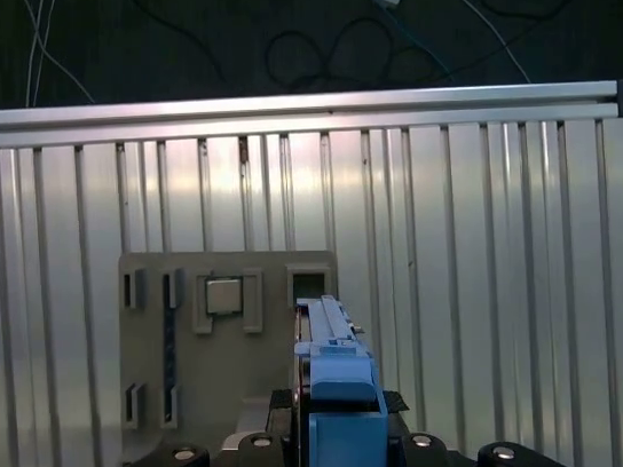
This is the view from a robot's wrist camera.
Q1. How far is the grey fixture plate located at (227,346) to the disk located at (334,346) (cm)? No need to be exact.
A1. 31 cm.

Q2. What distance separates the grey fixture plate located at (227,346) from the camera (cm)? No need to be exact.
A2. 43 cm.

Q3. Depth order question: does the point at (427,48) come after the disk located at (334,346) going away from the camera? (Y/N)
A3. Y.

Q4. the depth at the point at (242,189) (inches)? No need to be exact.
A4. 18 in.

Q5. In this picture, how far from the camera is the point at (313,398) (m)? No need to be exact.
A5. 0.13 m.

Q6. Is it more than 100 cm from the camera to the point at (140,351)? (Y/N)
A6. N.

